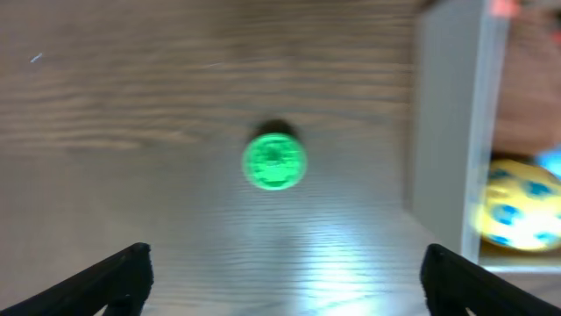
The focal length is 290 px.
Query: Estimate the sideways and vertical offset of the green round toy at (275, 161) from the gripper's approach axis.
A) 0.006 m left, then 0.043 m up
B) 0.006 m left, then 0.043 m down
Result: B
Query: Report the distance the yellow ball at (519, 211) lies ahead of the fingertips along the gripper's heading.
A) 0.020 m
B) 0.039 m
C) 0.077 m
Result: C
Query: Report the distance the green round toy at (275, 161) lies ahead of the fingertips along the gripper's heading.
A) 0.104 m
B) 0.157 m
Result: B
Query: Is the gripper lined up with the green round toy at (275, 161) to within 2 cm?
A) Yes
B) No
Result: B
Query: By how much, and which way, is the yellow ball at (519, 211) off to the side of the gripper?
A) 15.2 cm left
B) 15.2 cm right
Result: B
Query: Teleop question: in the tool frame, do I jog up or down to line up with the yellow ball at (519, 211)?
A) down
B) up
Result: A
